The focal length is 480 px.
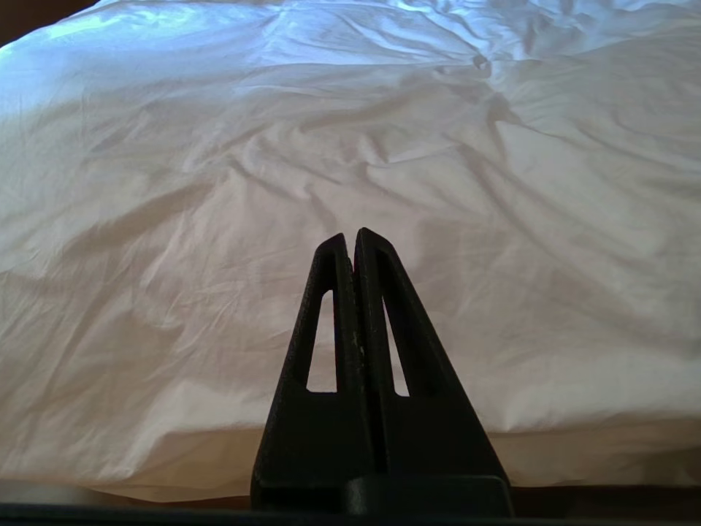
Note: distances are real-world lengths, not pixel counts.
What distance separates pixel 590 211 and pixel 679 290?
0.255 ft

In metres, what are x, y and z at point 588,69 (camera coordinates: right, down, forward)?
(0.238, -0.195, 0.500)

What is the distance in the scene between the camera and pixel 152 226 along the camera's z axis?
35.2cm

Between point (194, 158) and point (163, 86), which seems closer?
point (194, 158)

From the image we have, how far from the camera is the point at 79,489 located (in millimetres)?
322

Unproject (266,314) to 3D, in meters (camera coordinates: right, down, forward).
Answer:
(-0.059, 0.036, 0.328)

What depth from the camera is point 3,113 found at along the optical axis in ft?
1.443

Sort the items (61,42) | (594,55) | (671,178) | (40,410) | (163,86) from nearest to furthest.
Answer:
(40,410)
(671,178)
(163,86)
(594,55)
(61,42)

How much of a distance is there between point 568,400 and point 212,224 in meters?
0.274

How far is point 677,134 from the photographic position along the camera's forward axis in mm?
403

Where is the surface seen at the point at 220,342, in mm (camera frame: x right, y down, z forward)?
(-94, 57, 332)

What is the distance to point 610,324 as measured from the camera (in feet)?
1.096

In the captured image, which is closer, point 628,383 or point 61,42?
point 628,383

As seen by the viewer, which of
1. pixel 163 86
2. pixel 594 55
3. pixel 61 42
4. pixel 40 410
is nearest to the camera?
pixel 40 410

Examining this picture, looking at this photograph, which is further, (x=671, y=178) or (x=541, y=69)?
(x=541, y=69)

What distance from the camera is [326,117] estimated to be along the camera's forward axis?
18.42 inches

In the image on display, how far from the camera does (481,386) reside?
32.5cm

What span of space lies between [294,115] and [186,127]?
10.5 cm

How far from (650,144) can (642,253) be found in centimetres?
10.8

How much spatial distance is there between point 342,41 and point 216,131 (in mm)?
343

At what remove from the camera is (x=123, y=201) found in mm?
356

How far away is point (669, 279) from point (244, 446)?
0.314 meters

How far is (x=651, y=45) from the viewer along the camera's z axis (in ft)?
1.733
